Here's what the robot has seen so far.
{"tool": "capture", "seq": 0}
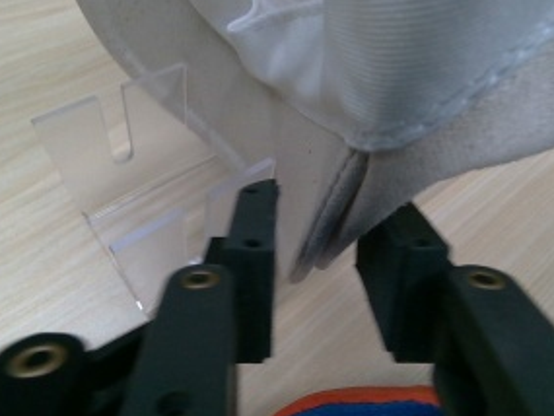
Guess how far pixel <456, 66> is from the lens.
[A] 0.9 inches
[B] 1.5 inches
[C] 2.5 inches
C
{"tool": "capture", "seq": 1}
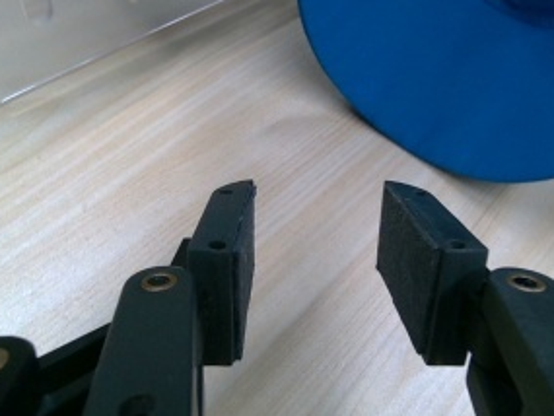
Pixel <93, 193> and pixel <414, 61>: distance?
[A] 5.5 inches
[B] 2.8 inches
A
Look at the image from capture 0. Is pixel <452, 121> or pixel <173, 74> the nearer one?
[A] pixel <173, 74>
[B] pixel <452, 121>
B
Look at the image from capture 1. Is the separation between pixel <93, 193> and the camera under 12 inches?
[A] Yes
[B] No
A
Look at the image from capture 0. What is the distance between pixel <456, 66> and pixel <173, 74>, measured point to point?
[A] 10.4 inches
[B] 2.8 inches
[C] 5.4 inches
C
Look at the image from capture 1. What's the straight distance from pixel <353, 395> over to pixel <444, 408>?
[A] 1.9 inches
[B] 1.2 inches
B
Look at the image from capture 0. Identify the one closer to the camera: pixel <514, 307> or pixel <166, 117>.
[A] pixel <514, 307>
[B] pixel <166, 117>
A
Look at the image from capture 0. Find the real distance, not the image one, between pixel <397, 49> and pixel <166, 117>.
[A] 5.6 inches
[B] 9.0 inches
A
